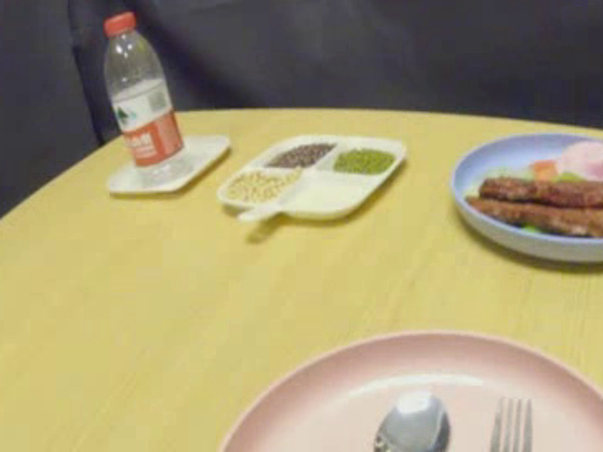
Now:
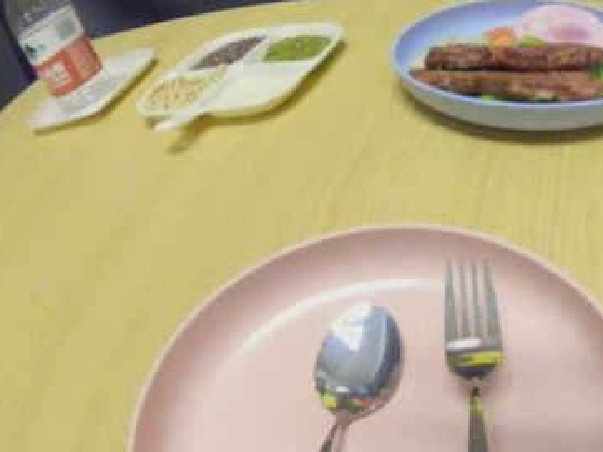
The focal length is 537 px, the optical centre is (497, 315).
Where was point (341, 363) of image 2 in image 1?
[401, 434]
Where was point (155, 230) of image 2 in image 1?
[232, 309]
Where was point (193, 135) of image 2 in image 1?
[270, 229]
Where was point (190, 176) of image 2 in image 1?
[265, 267]
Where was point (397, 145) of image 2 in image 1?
[451, 263]
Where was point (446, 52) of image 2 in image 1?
[497, 184]
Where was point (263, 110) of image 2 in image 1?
[334, 217]
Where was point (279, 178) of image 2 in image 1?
[349, 281]
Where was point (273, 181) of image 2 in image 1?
[343, 283]
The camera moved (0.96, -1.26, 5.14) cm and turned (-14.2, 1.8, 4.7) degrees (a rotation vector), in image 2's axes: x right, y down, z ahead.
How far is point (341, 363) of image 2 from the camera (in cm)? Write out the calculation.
In image 1: (401, 434)
Lens distortion: too large to triangulate
Depth by eye ≈ 20.0 cm
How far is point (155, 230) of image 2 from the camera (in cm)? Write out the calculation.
In image 1: (232, 309)
Lens distortion: too large to triangulate
Depth by eye ≈ 26.9 cm
